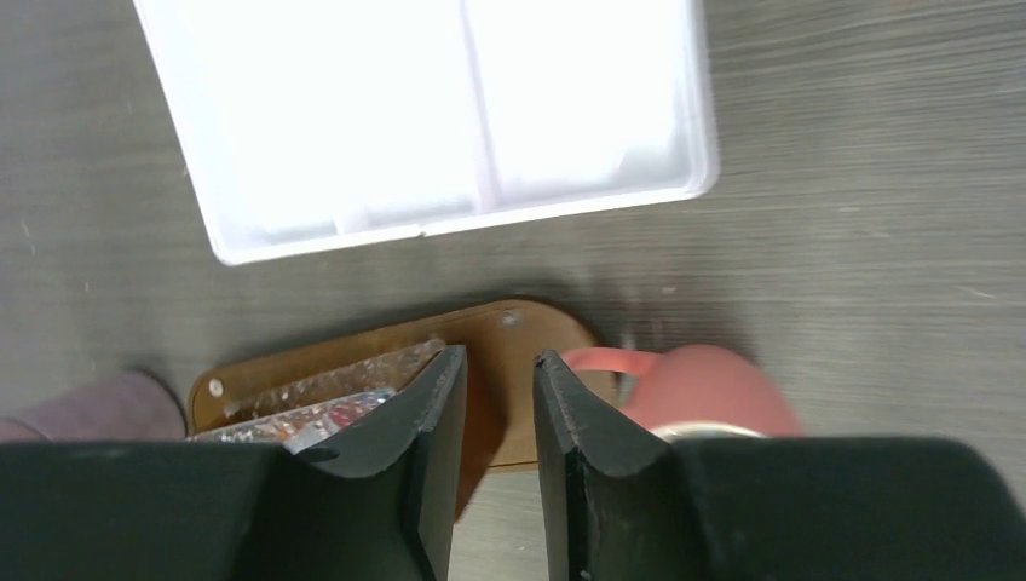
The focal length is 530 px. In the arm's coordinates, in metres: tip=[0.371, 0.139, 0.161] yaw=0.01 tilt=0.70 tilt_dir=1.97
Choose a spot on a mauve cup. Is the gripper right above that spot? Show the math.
Mauve cup: pixel (703, 393)
Where the gripper would land: (581, 271)
Error right in the picture: about 0.062 m
Error up in the picture: about -0.034 m
Picture right, in the arm's axes = (cos(yaw), sin(yaw)) = (cos(0.01), sin(0.01)) = (1.000, 0.010)
Picture up, in the arm's axes = (-sin(yaw), cos(yaw)) = (-0.010, 1.000)
Move = error right * picture right + error up * picture up = 0.062 * (1.000, 0.010) + (-0.034) * (-0.010, 1.000) = (0.062, -0.033) m
Goal = tip + move = (0.371, 0.139) + (0.062, -0.033) = (0.433, 0.106) m
Length of the move = sqrt(0.062^2 + (-0.033)^2) = 0.070 m
Lined up (within 0.02 m)? 0.070 >= 0.02, so no
